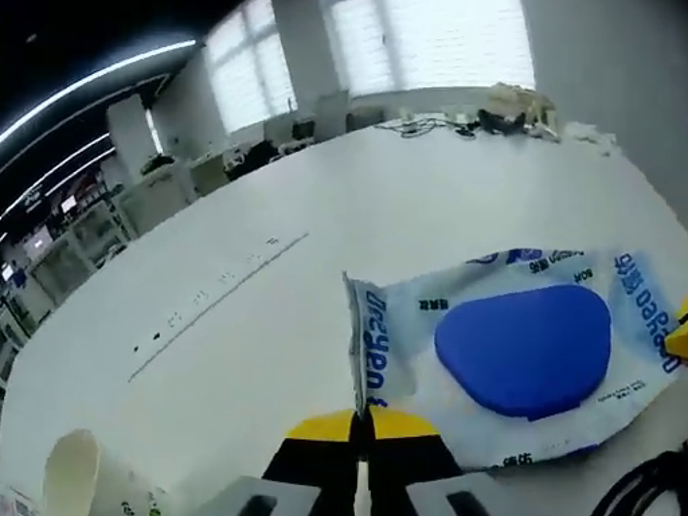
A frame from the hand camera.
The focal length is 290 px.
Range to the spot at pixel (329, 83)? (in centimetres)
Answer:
roughly 245.1 centimetres
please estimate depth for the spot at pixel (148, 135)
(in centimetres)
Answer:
roughly 406.0 centimetres
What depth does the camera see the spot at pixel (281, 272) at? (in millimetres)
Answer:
roughly 314 millimetres
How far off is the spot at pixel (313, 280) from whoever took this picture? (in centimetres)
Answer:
roughly 28.8 centimetres
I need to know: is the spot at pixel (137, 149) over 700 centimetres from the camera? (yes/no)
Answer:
no
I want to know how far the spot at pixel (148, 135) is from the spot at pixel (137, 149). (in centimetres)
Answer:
roughly 35.1 centimetres
